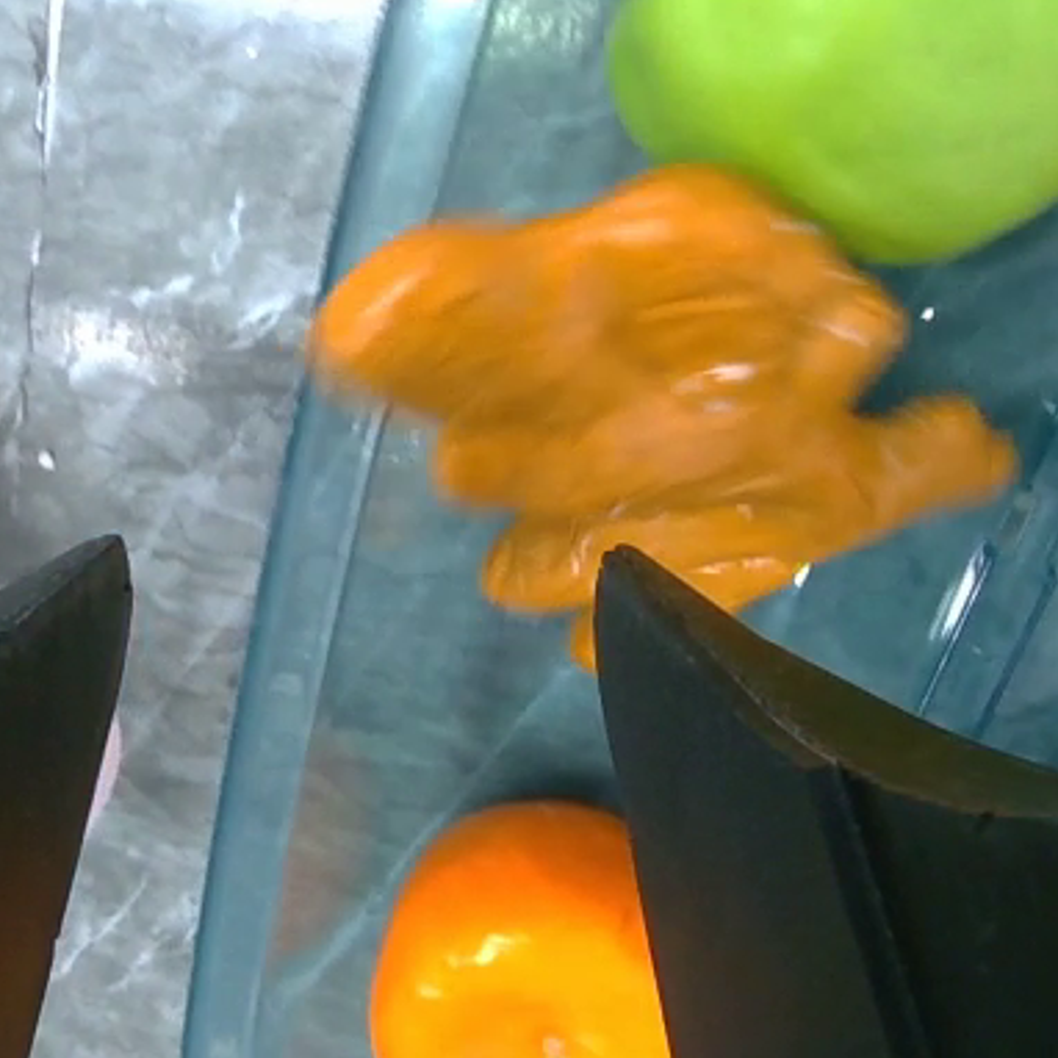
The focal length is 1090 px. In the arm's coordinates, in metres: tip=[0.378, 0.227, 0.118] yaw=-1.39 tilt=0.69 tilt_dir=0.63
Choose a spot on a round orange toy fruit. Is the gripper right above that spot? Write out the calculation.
Round orange toy fruit: pixel (516, 995)
Going straight down, the gripper lands at: (529, 403)
Offset right in the picture ~ 0.014 m
Offset up in the picture ~ -0.110 m
Picture right, in the arm's axes = (cos(yaw), sin(yaw)) = (cos(-1.39), sin(-1.39)) = (0.180, -0.984)
Picture up, in the arm's axes = (-sin(yaw), cos(yaw)) = (0.984, 0.180)
Move = offset right * picture right + offset up * picture up = 0.014 * (0.180, -0.984) + (-0.110) * (0.984, 0.180) = (-0.106, -0.034) m
New position = tip + move = (0.378, 0.227) + (-0.106, -0.034) = (0.272, 0.193) m
Length of the move = sqrt((-0.106)**2 + (-0.034)**2) = 0.111 m
Lined up (within 0.02 m)? 0.111 >= 0.02, so no
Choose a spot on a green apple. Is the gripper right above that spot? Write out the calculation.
Green apple: pixel (909, 4)
Going straight down, the gripper lands at: (529, 403)
Offset right in the picture ~ 0.064 m
Offset up in the picture ~ 0.073 m
Picture right, in the arm's axes = (cos(yaw), sin(yaw)) = (cos(-1.39), sin(-1.39)) = (0.180, -0.984)
Picture up, in the arm's axes = (-sin(yaw), cos(yaw)) = (0.984, 0.180)
Move = offset right * picture right + offset up * picture up = 0.064 * (0.180, -0.984) + 0.073 * (0.984, 0.180) = (0.083, -0.050) m
New position = tip + move = (0.378, 0.227) + (0.083, -0.050) = (0.461, 0.177) m
Length of the move = sqrt(0.083**2 + (-0.050)**2) = 0.097 m
Lined up (within 0.02 m)? 0.097 >= 0.02, so no
